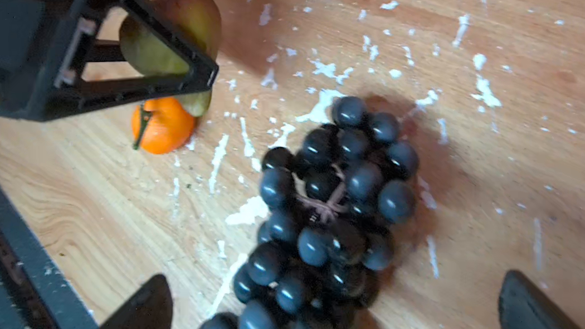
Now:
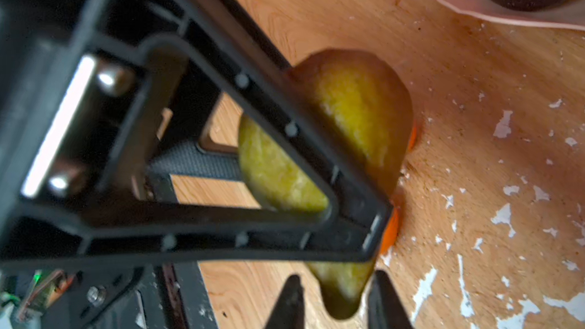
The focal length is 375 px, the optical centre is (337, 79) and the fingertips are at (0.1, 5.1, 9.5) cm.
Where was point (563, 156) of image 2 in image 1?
[303, 21]
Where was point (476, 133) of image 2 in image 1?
[247, 28]
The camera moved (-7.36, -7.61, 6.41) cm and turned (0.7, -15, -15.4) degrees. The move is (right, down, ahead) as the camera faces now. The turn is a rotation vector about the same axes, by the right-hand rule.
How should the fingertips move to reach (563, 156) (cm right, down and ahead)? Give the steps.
Match in image 1: (303, 21)
Lens distortion: small
Without the rotation = (303, 21) rotated by (-0.7, 15, 15.4) degrees = (417, 31)
Parallax in x = 417 - 563 = -146 px
Pixels from centre = 417 - 337 = 80 px
Depth = (focal length * move right - pixels from centre * move ahead) / parallax = (375 * (-7.36) - 80 * 6.41) / (-146) = (-2760 - 512.8) / (-146) = -3272.8 / (-146) = 22.4 cm
Right of the camera: about 13.5 cm
Down from the camera: about 4.3 cm
From the fingertips = (right, down, depth) - fingertips = (13.5, 4.3, 22.4) - (0.1, 5.1, 9.5) = (13.4, -0.8, 12.9) cm
If I closed now, would that point be between the fingertips? no
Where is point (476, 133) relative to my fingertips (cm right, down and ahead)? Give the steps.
Match in image 1: (247, 28)
Lens distortion: small
Without the rotation = (247, 28) rotated by (-0.7, 15, 15.4) degrees = (361, 25)
Parallax in x = 361 - 476 = -115 px
Pixels from centre = 361 - 337 = 24 px
Depth = (focal length * move right - pixels from centre * move ahead) / parallax = (375 * (-7.36) - 24 * 6.41) / (-115) = (-2760 - 153.84) / (-115) = -2913.84 / (-115) = 25.3 cm
Right of the camera: about 9.3 cm
Down from the camera: about 3.4 cm
From the fingertips = (right, down, depth) - fingertips = (9.3, 3.4, 25.3) - (0.1, 5.1, 9.5) = (9.2, -1.7, 15.8) cm
If I closed now, would that point be between the fingertips? no
